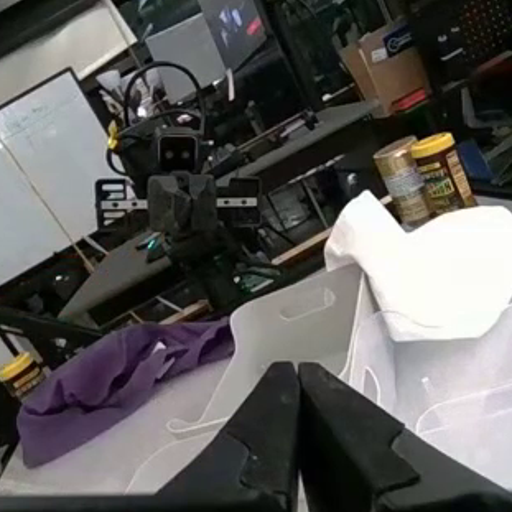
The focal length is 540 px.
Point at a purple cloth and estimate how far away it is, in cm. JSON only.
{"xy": [99, 387], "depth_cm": 66.6}
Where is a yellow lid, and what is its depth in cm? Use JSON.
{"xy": [440, 142], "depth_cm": 62.6}
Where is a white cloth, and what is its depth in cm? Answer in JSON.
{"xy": [443, 269], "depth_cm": 46.9}
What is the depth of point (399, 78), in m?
2.40
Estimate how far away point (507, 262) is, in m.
0.48
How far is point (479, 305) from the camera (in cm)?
44.3
